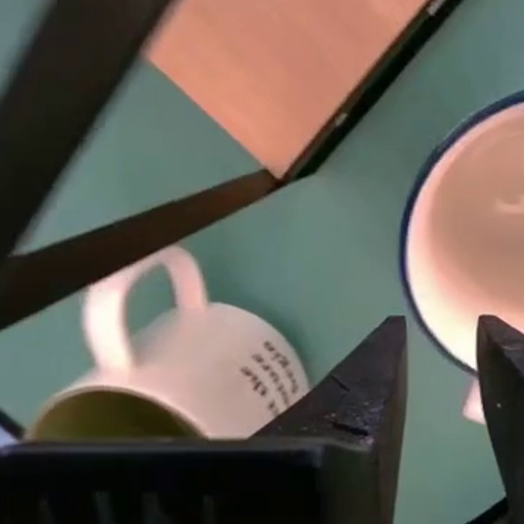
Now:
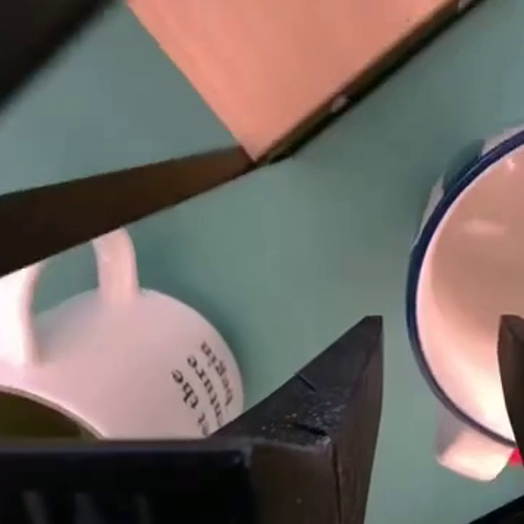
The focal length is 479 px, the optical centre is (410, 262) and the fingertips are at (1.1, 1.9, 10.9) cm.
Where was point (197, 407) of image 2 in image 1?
[266, 394]
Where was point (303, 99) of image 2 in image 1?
[311, 122]
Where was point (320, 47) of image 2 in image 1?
[317, 77]
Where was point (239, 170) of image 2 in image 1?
[268, 189]
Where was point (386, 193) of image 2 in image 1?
[399, 192]
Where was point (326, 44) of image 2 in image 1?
[318, 72]
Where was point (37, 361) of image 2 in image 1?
[137, 365]
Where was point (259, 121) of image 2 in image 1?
[277, 145]
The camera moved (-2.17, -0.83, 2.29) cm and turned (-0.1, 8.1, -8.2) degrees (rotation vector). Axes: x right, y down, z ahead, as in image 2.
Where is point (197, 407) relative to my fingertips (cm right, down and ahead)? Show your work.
In image 1: (266, 394)
Lens distortion: small
Without the rotation = (266, 394) rotated by (0.1, -8.1, 8.2) degrees = (170, 373)
Shift in y = 373 − 407 = -34 px
Pixels from centre = 373 − 262 = 111 px
Depth = (focal length × move down − pixels from centre × move ahead) ÷ shift = (479 × (-0.83) − 111 × 2.29) ÷ (-34) = (-397.57 − 254.19) ÷ (-34) = -651.76 ÷ (-34) = 19.2 cm
Right of the camera = (x − centre x) × depth ÷ focal length = (197 − 410) × 19.2 ÷ 479 = -8.5 cm
Down from the camera = (y − centre y) × depth ÷ focal length = (407 − 262) × 19.2 ÷ 479 = 5.8 cm
From the fingertips = (right, down, depth) − fingertips = (-8.5, 5.8, 19.2) − (1.1, 1.9, 10.9) = (-9.6, 3.9, 8.3) cm
Is that point where the fingertips would close? no
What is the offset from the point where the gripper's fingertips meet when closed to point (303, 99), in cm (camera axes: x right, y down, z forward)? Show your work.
In image 1: (311, 122)
Lens distortion: small
Without the rotation = (311, 122) rotated by (0.1, -8.1, 8.2) degrees = (260, 98)
Shift in x = 260 − 303 = -43 px
Pixels from centre = 260 − 410 = -150 px
Depth = (focal length × move right − pixels from centre × move ahead) ÷ shift = (479 × (-2.17) − (-150) × 2.29) ÷ (-43) = (-1039.43 − (-343.5)) ÷ (-43) = -695.93 ÷ (-43) = 16.2 cm
Right of the camera = (x − centre x) × depth ÷ focal length = (303 − 410) × 16.2 ÷ 479 = -3.6 cm
Down from the camera = (y − centre y) × depth ÷ focal length = (99 − 262) × 16.2 ÷ 479 = -5.5 cm
From the fingertips = (right, down, depth) − fingertips = (-3.6, -5.5, 16.2) − (1.1, 1.9, 10.9) = (-4.7, -7.4, 5.3) cm
Is that point where the fingertips would close? no
